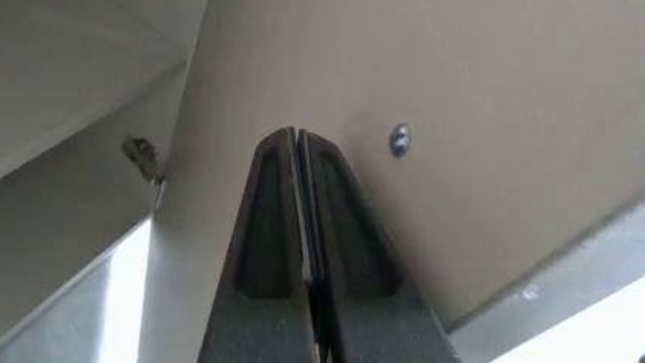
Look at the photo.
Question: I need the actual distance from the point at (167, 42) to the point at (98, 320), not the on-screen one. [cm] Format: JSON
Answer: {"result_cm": 44.7}

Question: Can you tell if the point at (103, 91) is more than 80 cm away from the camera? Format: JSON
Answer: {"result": false}

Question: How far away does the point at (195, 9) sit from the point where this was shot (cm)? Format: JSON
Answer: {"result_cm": 46.5}

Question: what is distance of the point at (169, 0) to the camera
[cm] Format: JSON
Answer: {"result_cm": 47.2}

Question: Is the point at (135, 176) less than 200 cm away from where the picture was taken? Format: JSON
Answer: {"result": true}

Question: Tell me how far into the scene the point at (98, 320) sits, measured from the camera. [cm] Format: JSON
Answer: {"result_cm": 70.8}

